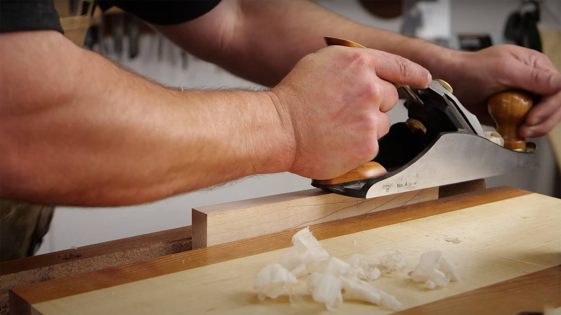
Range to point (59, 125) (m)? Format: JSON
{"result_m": 0.495}

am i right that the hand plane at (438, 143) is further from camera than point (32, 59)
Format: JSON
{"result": true}

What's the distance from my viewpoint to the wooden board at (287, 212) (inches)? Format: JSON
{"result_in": 24.6}

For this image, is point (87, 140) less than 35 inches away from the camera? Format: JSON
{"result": true}

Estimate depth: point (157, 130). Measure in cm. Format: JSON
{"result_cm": 52.8}

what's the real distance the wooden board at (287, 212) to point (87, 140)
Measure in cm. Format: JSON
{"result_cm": 19.1}

